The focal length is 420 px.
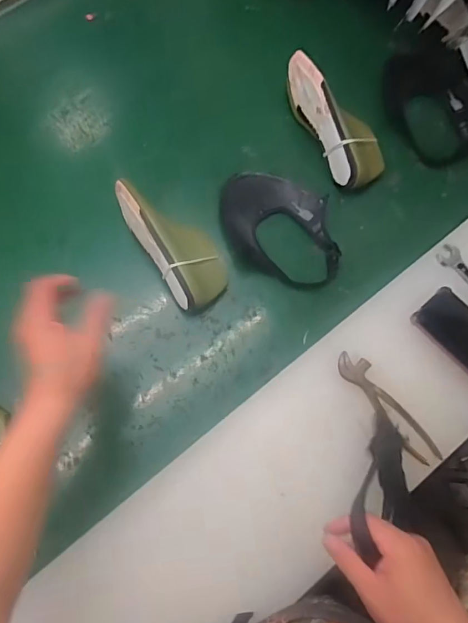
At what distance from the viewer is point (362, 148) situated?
30.26 inches

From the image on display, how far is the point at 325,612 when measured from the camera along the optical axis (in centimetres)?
45.9

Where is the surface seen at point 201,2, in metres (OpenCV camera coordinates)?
(-0.079, -0.637, 0.980)

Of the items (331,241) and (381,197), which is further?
(381,197)

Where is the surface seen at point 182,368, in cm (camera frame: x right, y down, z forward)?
(-8.4, 9.4, 65.5)

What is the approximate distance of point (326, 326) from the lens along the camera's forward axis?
70.7 centimetres

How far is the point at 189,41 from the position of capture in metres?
1.011

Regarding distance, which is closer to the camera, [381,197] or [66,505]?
[66,505]

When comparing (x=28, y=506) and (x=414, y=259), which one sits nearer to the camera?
(x=28, y=506)

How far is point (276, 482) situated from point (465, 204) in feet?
1.853

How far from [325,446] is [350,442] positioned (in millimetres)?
33

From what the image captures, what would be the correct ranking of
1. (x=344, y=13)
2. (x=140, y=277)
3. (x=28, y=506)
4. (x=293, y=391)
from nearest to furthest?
(x=28, y=506)
(x=293, y=391)
(x=140, y=277)
(x=344, y=13)

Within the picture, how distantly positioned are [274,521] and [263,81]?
35.63 inches

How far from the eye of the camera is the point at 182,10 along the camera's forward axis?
0.991m

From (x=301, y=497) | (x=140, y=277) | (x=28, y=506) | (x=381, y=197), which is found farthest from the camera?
(x=381, y=197)

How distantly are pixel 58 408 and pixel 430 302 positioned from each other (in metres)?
0.549

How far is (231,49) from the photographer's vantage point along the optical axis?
3.303 ft

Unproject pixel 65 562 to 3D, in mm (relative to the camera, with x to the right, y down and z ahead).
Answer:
(-212, 319, 479)

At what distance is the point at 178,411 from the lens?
2.081ft

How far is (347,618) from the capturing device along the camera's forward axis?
0.444m

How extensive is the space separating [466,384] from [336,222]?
330mm

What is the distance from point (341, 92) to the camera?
99.3 cm

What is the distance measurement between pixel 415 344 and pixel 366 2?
638 mm
